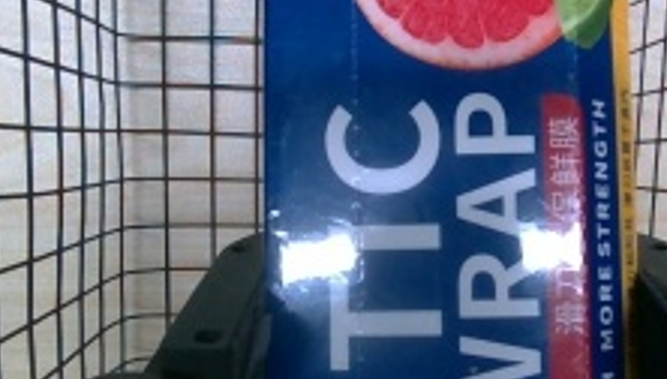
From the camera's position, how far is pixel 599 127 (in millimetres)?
74

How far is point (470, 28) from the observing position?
77mm

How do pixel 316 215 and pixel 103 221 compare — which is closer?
pixel 316 215

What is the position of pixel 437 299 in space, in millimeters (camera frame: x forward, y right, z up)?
(73, 12, -13)

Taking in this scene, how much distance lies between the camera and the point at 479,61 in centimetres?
7.6

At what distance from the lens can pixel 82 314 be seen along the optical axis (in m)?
0.175

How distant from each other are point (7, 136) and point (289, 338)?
0.143 m

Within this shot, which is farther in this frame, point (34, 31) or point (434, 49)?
point (34, 31)

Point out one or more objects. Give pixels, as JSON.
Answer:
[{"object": "black wire basket", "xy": [49, 103]}]

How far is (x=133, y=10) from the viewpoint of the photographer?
0.185 meters

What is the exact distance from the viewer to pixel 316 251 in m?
0.076

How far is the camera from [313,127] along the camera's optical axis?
77 mm

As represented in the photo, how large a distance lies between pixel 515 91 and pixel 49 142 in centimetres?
14.9

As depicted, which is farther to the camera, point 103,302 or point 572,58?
point 103,302

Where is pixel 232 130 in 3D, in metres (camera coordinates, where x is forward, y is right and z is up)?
(0.188, -0.028, 0.016)

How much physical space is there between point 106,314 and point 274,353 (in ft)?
0.423

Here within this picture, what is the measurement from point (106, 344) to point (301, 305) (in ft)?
0.438

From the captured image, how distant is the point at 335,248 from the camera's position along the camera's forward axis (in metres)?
0.075
